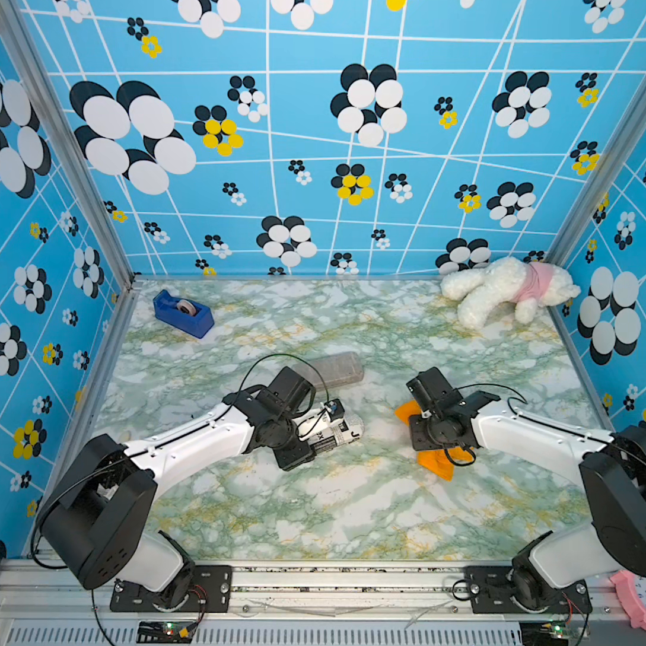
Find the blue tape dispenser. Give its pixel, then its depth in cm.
(194, 319), 106.4 cm
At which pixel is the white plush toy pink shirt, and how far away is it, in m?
(528, 285), 1.078 m
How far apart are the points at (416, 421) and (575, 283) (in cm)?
59.7
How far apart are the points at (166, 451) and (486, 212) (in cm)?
96.0
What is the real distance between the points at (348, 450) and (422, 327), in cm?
38.9
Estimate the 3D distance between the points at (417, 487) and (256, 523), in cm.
32.2
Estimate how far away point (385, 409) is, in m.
0.972
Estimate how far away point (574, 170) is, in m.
1.007
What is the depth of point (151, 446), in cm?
48.3
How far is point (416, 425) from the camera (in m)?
0.829
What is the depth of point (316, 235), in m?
1.179
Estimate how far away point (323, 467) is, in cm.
88.1
